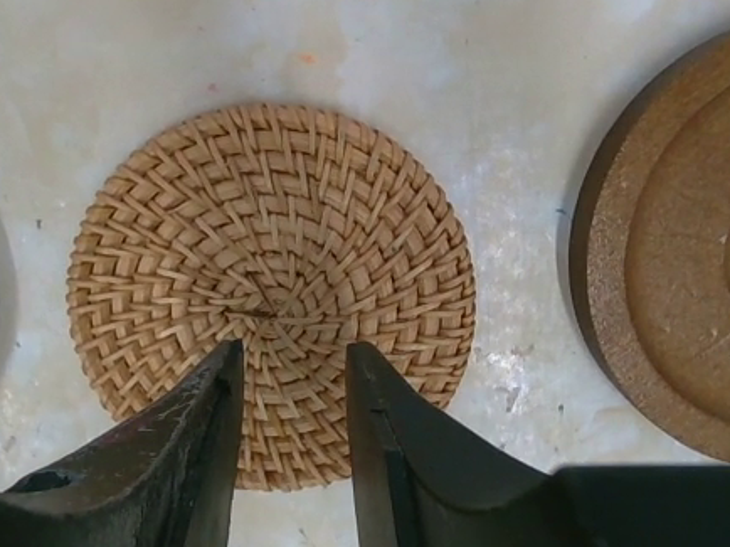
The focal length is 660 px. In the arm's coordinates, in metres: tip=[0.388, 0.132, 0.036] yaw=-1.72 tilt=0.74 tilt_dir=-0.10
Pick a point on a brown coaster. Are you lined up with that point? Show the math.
Brown coaster: at (708, 249)
Spot straight below the gripper: (296, 339)
Error right in the image ≈ 0.097 m
Error up in the image ≈ 0.024 m
Image right, in the arm's axes = (cos(yaw), sin(yaw)) = (cos(-1.72), sin(-1.72)) = (-0.149, -0.989)
Image up, in the arm's axes = (-sin(yaw), cos(yaw)) = (0.989, -0.149)
Move = error right × image right + error up × image up = 0.097 × (-0.149, -0.989) + 0.024 × (0.989, -0.149) = (0.009, -0.100) m
Goal = tip + move = (0.388, 0.132) + (0.009, -0.100) = (0.397, 0.032) m
Distance to move = √(0.009² + (-0.100)²) = 0.100 m
Lined up (within 0.02 m)? 0.100 ≥ 0.02, so no
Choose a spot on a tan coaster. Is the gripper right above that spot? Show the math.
Tan coaster: at (286, 231)
Spot straight below the gripper: (296, 339)
Error right in the image ≈ -0.003 m
Error up in the image ≈ 0.027 m
Image right, in the arm's axes = (cos(yaw), sin(yaw)) = (cos(-1.72), sin(-1.72)) = (-0.149, -0.989)
Image up, in the arm's axes = (-sin(yaw), cos(yaw)) = (0.989, -0.149)
Move = error right × image right + error up × image up = -0.003 × (-0.149, -0.989) + 0.027 × (0.989, -0.149) = (0.027, -0.001) m
Goal = tip + move = (0.388, 0.132) + (0.027, -0.001) = (0.415, 0.131) m
Distance to move = √(0.027² + (-0.001)²) = 0.027 m
Lined up (within 0.02 m)? 0.027 ≥ 0.02, so no
